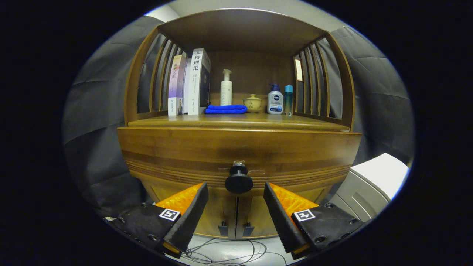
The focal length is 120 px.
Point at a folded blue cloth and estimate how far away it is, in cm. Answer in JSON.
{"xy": [226, 109], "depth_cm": 38.1}
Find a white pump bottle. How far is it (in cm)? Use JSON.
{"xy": [226, 89], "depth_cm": 41.5}
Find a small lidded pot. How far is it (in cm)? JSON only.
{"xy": [252, 103], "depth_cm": 44.0}
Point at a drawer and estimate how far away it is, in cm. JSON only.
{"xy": [237, 155], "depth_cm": 17.9}
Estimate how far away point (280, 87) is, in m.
0.515
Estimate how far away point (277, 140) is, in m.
0.173
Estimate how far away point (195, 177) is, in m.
0.189
